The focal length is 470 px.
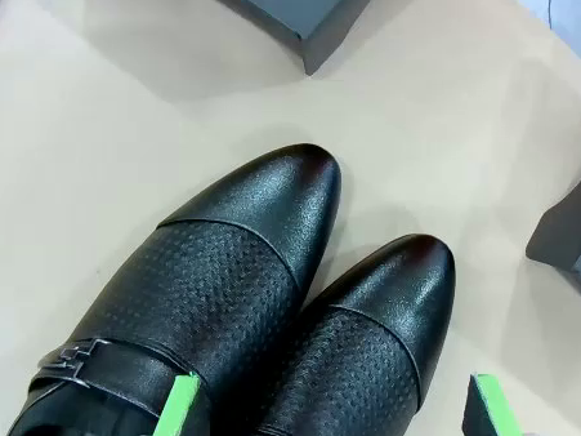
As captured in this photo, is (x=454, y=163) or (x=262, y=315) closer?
(x=262, y=315)

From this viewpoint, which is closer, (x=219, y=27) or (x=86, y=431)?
(x=86, y=431)

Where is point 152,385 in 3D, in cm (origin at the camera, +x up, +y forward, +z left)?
(-6.1, 16.1, 5.2)

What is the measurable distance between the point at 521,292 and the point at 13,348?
0.31 meters

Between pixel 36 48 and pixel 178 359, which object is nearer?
pixel 178 359

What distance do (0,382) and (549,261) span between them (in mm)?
337

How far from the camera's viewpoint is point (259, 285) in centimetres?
20.3

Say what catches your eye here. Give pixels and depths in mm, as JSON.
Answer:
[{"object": "small silver buckle", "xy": [71, 359], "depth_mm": 169}]

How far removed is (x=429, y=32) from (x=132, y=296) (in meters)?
0.26

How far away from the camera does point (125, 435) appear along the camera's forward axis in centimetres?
14.8

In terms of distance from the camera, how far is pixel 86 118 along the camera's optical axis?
268mm

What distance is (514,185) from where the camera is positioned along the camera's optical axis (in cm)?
28.4

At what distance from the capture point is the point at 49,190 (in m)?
0.26

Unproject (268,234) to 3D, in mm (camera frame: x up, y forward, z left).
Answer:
(-7, 215, 10)

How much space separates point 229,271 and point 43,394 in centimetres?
9.6

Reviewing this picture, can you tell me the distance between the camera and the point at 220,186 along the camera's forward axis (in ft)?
0.76

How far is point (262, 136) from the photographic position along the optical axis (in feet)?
0.90

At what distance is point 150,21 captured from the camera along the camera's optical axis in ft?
0.94
